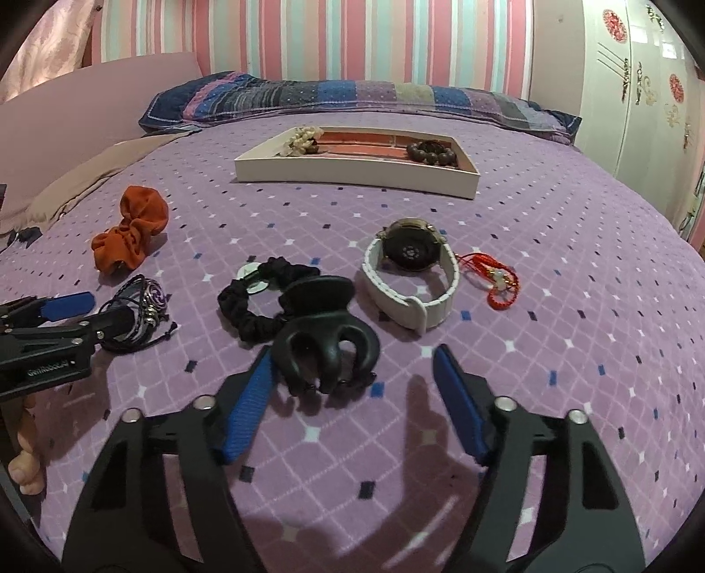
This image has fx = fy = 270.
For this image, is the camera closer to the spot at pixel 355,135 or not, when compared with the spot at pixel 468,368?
No.
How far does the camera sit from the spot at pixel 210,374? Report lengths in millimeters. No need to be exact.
131 millimetres.
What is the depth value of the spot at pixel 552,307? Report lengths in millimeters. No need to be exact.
165 millimetres.
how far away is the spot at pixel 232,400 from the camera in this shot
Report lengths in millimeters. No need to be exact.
78 millimetres.
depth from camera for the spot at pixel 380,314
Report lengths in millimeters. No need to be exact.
167 millimetres.
